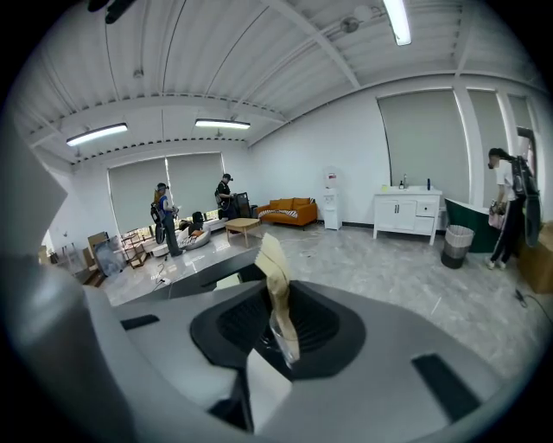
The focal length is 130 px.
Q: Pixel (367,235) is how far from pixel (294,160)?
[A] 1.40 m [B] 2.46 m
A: [B] 2.46 m
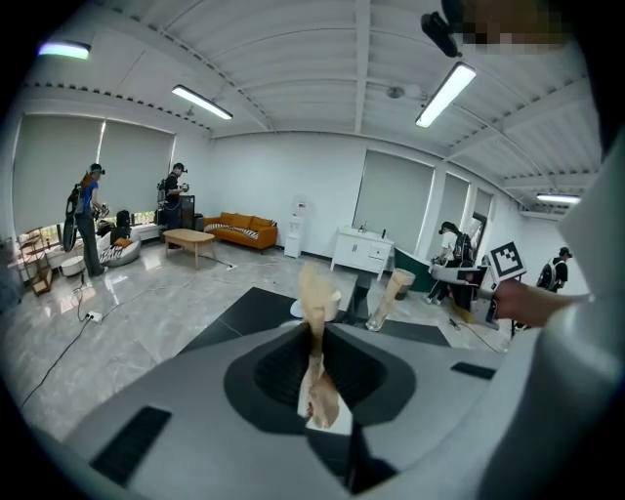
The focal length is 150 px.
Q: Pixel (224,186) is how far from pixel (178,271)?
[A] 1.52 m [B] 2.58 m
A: [B] 2.58 m
